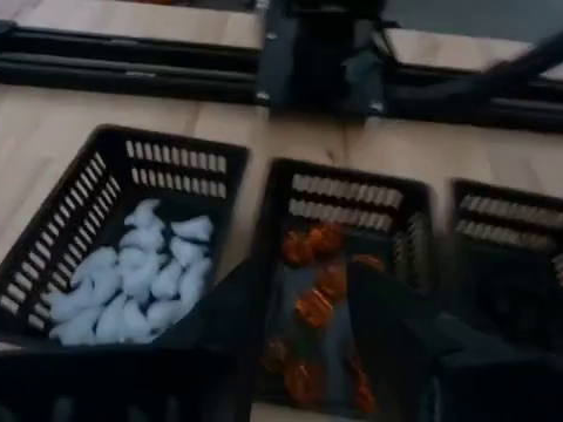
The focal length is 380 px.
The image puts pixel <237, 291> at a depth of 8.1 cm.
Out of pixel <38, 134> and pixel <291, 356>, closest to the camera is pixel <291, 356>.
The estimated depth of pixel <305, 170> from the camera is 25.8 cm.
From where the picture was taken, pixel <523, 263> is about 27.5 cm away.
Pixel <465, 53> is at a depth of 46.1 cm.
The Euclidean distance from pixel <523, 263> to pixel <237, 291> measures 27.0 cm.
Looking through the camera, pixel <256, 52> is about 40.4 cm away.
